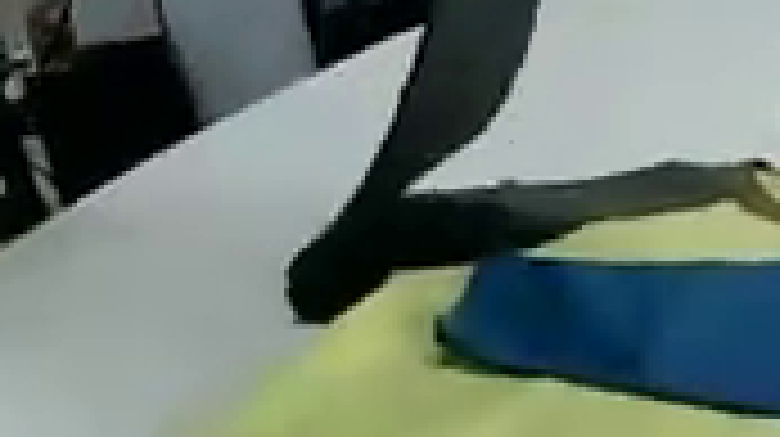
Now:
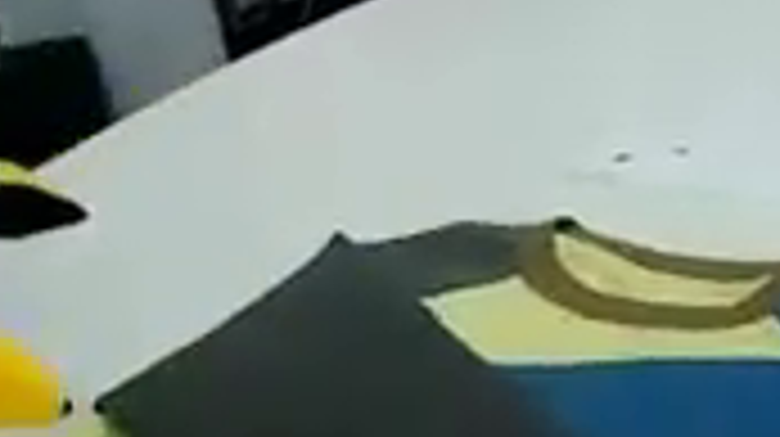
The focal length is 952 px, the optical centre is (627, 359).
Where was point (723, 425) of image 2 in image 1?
out of view
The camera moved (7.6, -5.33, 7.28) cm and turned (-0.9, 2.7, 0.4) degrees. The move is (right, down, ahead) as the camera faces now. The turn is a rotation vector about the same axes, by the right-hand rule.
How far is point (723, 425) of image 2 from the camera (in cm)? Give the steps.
Same point in image 1: out of view, so can't triangulate
Depth by eye ~ 31.4 cm
